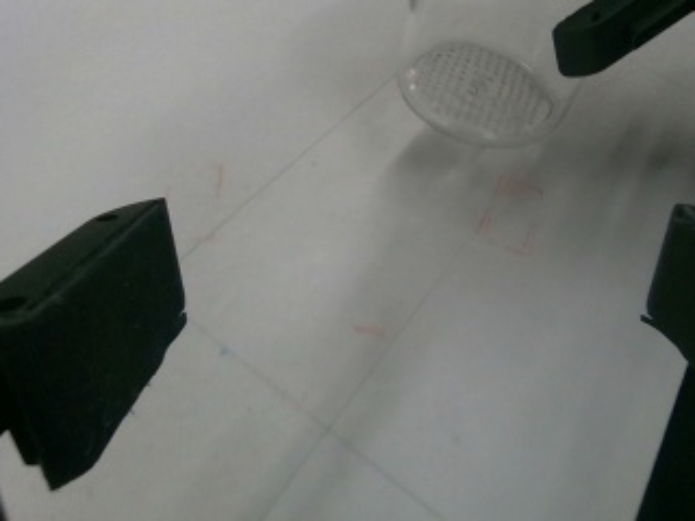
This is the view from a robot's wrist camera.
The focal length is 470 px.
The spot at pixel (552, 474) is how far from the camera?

around 16.5 cm

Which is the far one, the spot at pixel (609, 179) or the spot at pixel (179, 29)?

the spot at pixel (179, 29)

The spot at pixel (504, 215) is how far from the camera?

around 22.4 cm

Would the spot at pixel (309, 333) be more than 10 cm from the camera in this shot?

yes

